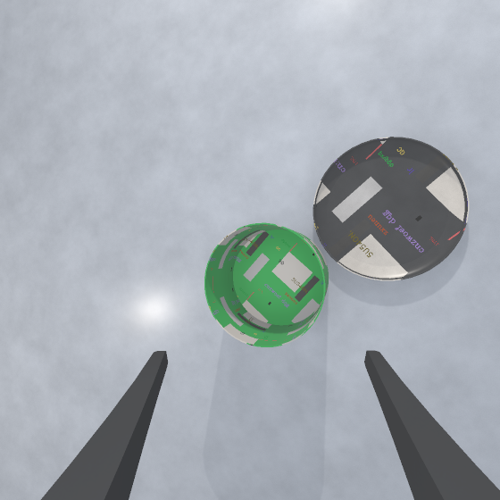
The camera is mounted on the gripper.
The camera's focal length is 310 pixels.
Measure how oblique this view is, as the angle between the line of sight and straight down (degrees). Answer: 16
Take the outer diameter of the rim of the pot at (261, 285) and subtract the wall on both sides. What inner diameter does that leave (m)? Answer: 0.129
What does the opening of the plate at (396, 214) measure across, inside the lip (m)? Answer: 0.169
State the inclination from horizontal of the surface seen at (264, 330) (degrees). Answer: 90
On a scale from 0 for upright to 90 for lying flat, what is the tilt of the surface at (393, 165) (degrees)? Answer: 90
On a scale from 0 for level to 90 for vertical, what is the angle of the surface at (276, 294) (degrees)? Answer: 0
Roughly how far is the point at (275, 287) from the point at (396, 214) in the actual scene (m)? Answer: 0.176
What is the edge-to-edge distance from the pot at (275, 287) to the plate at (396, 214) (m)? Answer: 0.006
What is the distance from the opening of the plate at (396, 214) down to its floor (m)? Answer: 0.011
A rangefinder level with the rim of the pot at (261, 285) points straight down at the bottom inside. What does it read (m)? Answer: 0.091
